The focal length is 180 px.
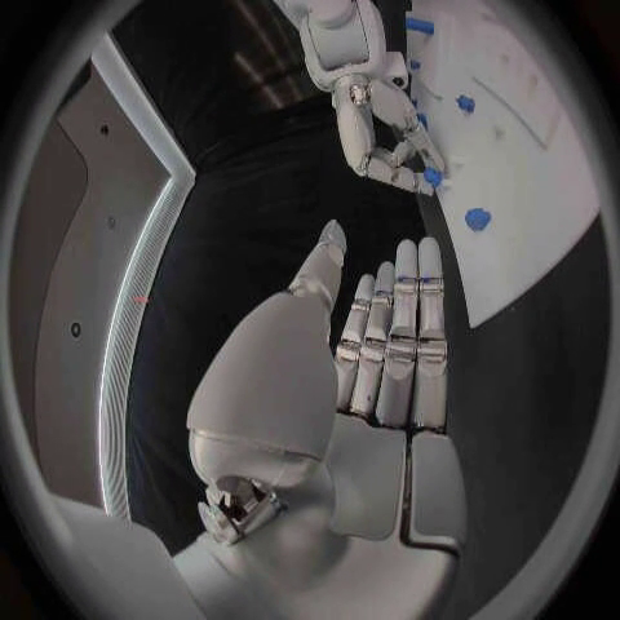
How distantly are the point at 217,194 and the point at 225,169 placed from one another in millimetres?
237

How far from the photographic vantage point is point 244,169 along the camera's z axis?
101.8 cm

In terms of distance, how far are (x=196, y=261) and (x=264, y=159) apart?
2.250 ft

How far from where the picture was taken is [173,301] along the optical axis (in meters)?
0.871

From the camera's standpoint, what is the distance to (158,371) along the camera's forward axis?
76.9 centimetres

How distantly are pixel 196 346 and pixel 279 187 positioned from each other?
77.8 centimetres

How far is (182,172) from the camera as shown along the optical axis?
115.7cm

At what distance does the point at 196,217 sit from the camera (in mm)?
1033

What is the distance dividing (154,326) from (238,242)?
0.731 m

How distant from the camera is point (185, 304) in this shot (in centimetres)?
83.4

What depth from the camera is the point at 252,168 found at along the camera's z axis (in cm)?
99.4

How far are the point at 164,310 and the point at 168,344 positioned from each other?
20.2 centimetres

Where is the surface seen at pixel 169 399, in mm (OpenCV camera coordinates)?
(-742, 370, 713)

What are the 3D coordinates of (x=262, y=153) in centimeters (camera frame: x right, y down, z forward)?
(-33.3, -89.1, 102.3)

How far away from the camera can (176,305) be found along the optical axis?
0.855 meters

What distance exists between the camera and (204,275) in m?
0.839

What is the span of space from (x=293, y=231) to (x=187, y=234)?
834mm

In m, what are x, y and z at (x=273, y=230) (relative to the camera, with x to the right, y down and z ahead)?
(-0.174, -0.305, 0.785)
